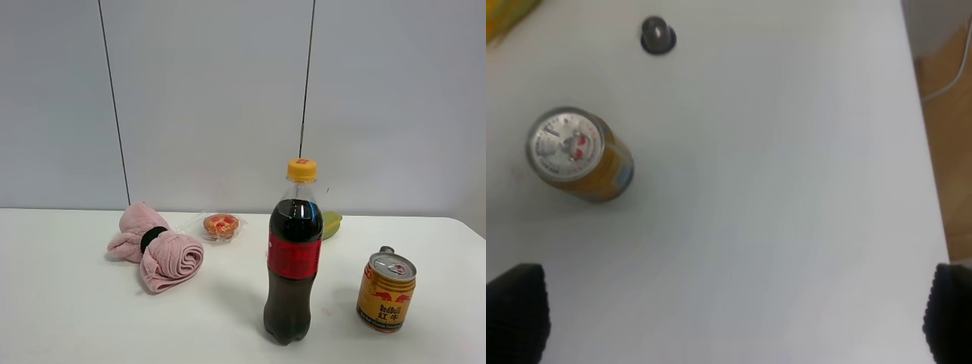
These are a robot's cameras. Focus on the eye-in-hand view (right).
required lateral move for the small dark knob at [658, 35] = left
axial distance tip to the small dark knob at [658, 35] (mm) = 370
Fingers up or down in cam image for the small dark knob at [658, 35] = up
